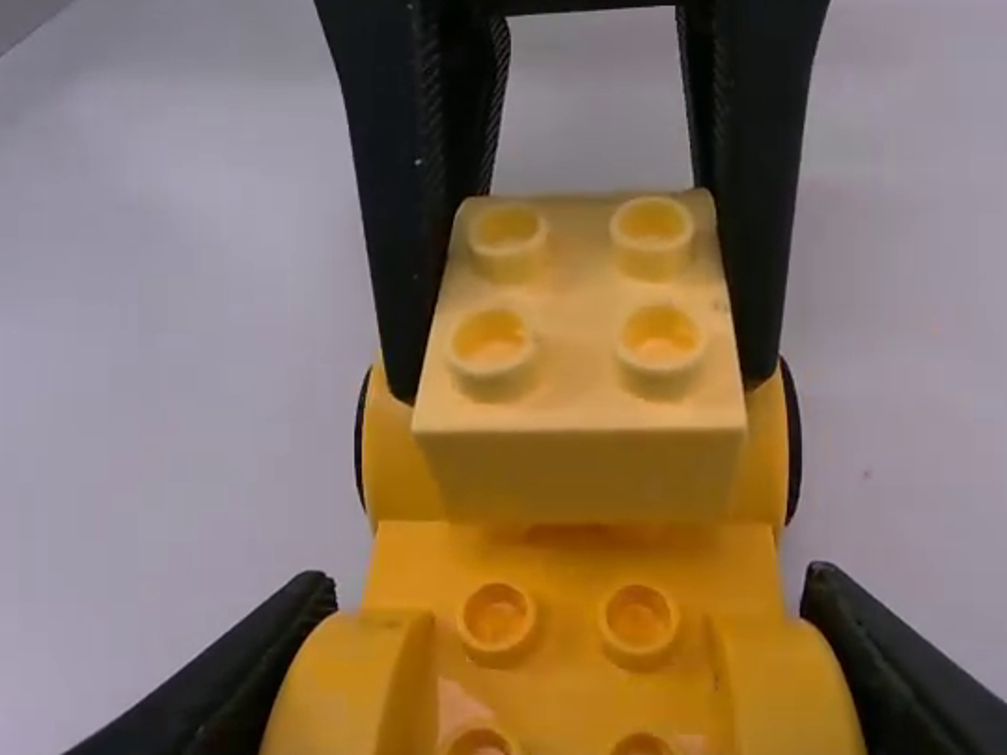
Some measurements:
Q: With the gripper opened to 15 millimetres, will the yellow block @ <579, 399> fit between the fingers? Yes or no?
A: no
